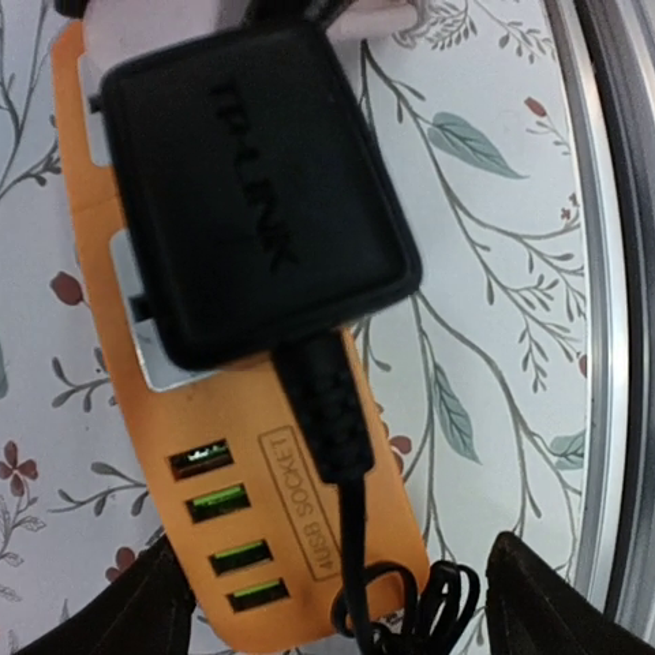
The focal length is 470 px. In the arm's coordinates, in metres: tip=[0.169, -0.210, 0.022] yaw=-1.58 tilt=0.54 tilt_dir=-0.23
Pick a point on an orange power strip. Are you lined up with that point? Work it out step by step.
Orange power strip: pixel (247, 511)
Going straight down, the gripper lands at: (340, 560)
Error right in the picture: about -0.019 m
Error up in the picture: about 0.015 m
Picture right, in the arm's axes = (cos(yaw), sin(yaw)) = (cos(-1.58), sin(-1.58)) = (-0.009, -1.000)
Picture up, in the arm's axes = (-sin(yaw), cos(yaw)) = (1.000, -0.009)
Move = error right * picture right + error up * picture up = -0.019 * (-0.009, -1.000) + 0.015 * (1.000, -0.009) = (0.015, 0.019) m
New position = tip + move = (0.169, -0.210) + (0.015, 0.019) = (0.184, -0.191) m
Length of the move = sqrt(0.015^2 + 0.019^2) = 0.024 m
Lined up (within 0.02 m)? 0.024 >= 0.02, so no
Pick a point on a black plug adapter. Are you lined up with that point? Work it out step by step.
Black plug adapter: pixel (270, 232)
Going straight down, the gripper lands at: (340, 560)
Error right in the picture: about -0.015 m
Error up in the picture: about 0.056 m
Picture right, in the arm's axes = (cos(yaw), sin(yaw)) = (cos(-1.58), sin(-1.58)) = (-0.009, -1.000)
Picture up, in the arm's axes = (-sin(yaw), cos(yaw)) = (1.000, -0.009)
Move = error right * picture right + error up * picture up = -0.015 * (-0.009, -1.000) + 0.056 * (1.000, -0.009) = (0.056, 0.014) m
New position = tip + move = (0.169, -0.210) + (0.056, 0.014) = (0.225, -0.196) m
Length of the move = sqrt(0.056^2 + 0.014^2) = 0.058 m
Lined up (within 0.02 m)? 0.058 >= 0.02, so no
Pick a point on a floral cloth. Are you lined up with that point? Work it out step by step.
Floral cloth: pixel (32, 512)
Going straight down, the gripper lands at: (340, 560)
Error right in the picture: about -0.086 m
Error up in the picture: about -0.002 m
Picture right, in the arm's axes = (cos(yaw), sin(yaw)) = (cos(-1.58), sin(-1.58)) = (-0.009, -1.000)
Picture up, in the arm's axes = (-sin(yaw), cos(yaw)) = (1.000, -0.009)
Move = error right * picture right + error up * picture up = -0.086 * (-0.009, -1.000) + (-0.002) * (1.000, -0.009) = (-0.001, 0.086) m
New position = tip + move = (0.169, -0.210) + (-0.001, 0.086) = (0.168, -0.124) m
Length of the move = sqrt((-0.001)^2 + 0.086^2) = 0.086 m
Lined up (within 0.02 m)? 0.086 >= 0.02, so no
